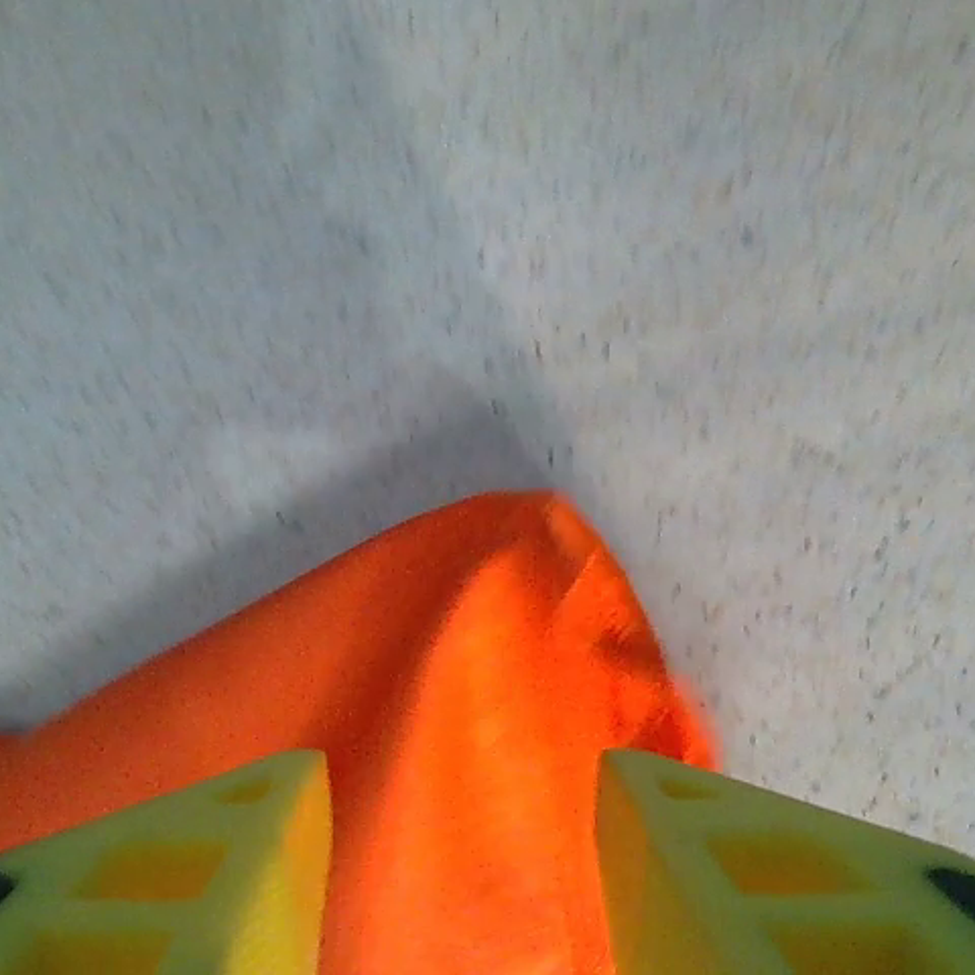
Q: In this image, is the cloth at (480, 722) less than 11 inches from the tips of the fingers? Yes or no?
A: yes
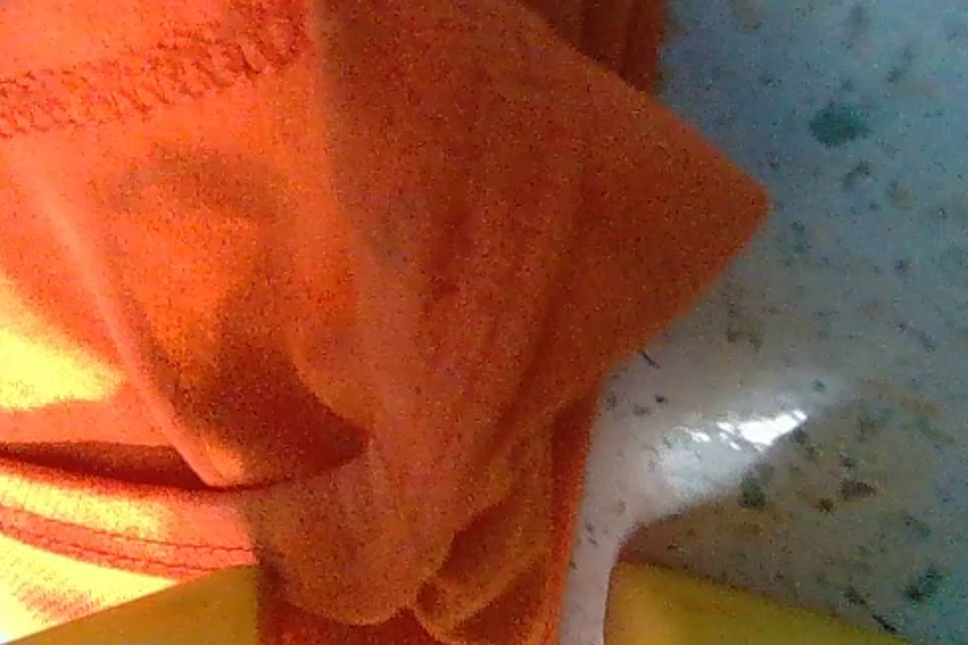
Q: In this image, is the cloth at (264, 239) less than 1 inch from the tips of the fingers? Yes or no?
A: no
